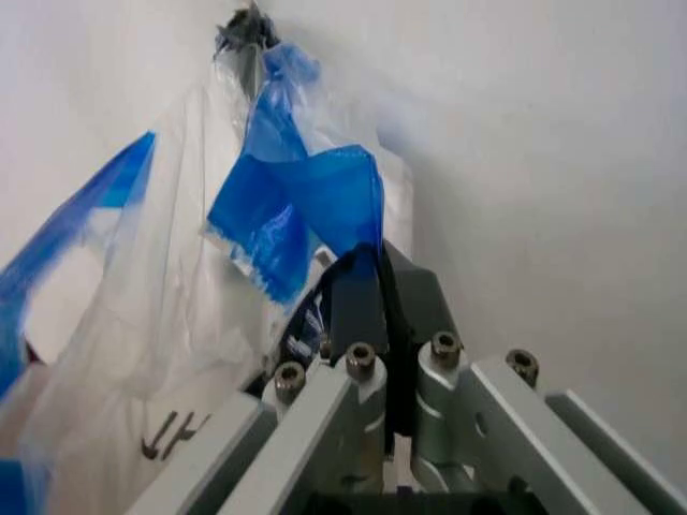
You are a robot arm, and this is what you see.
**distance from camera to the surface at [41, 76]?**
About 46.6 cm

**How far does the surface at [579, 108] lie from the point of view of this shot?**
About 29.8 cm

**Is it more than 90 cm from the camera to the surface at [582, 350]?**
Nope

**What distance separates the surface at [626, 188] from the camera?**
About 31.1 cm

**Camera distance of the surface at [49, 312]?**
About 70.4 cm

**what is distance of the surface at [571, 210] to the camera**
About 33.2 cm

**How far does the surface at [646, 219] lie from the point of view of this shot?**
About 31.5 cm

